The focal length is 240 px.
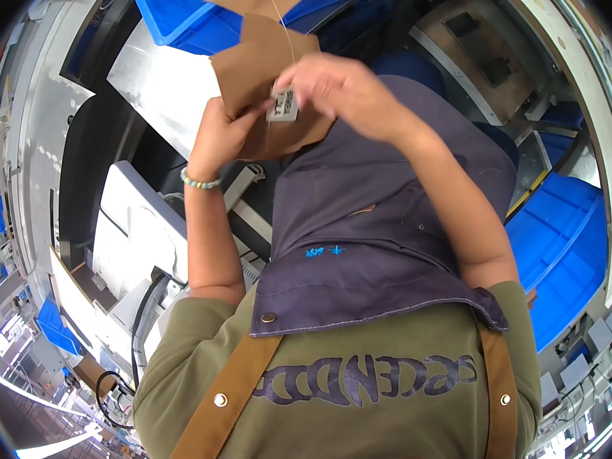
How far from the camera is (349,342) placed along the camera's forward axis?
0.172 m

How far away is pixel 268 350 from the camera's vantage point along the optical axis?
0.158m

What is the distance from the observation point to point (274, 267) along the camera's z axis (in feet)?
0.751

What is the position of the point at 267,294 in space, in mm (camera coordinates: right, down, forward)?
(-33, 55, 195)

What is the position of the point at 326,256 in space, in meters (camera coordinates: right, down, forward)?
(0.019, 0.025, 0.217)

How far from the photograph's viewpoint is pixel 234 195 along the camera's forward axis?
984mm

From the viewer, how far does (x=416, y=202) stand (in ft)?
1.087

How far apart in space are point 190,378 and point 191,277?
199 mm

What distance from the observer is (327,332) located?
0.564ft

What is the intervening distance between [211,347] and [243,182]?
87.2cm

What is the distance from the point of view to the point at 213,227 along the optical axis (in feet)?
0.972

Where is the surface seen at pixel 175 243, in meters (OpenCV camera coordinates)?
(-0.288, 0.028, 0.461)

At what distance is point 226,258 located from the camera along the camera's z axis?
1.079 feet

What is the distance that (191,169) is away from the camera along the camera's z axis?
9.83 inches

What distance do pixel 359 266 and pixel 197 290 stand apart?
0.805ft
